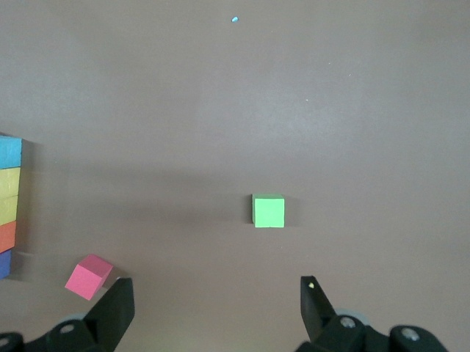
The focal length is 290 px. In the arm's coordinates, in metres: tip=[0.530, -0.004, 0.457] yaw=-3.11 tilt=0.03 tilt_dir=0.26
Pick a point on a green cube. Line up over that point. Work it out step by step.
Green cube: at (268, 205)
Going straight down, the gripper lands at: (235, 178)
Error right in the picture ≈ 0.067 m
Error up in the picture ≈ -0.047 m
Picture right, in the arm's axes = (cos(yaw), sin(yaw)) = (cos(-3.11), sin(-3.11)) = (-1.000, -0.032)
Picture up, in the arm's axes = (-sin(yaw), cos(yaw)) = (0.032, -1.000)
Move = error right · picture right + error up · picture up = 0.067 · (-1.000, -0.032) + (-0.047) · (0.032, -1.000) = (-0.069, 0.045) m
New position = tip + move = (0.530, -0.004) + (-0.069, 0.045) = (0.461, 0.041) m
Distance to move = √((-0.069)² + 0.045²) = 0.082 m
Lined up before the move (within 0.02 m)? 0.082 ≥ 0.02, so no
